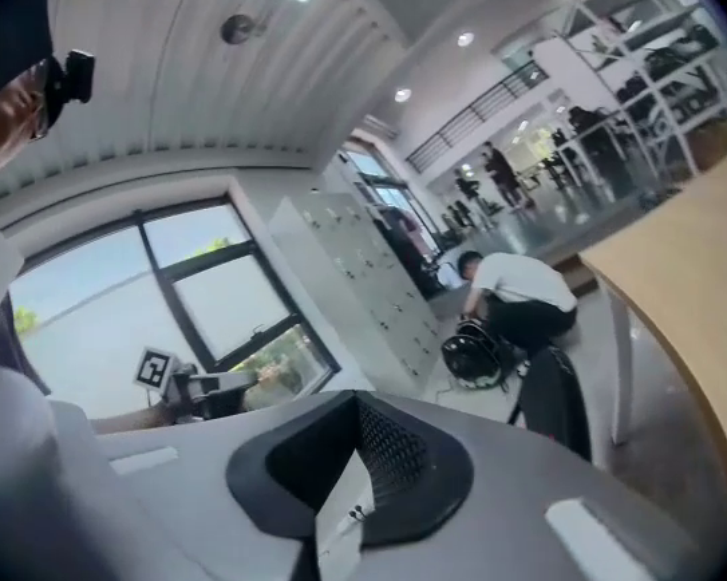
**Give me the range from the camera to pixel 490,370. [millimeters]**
1044 mm from the camera.

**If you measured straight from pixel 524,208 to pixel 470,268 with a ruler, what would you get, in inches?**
Estimated: 166.2 in.

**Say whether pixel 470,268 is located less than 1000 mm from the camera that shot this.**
no

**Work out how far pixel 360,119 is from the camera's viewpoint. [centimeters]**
Estimated at 202.0 cm.

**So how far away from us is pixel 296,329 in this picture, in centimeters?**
The camera is 189.9 cm from pixel 296,329.

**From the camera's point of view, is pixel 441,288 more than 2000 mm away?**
yes

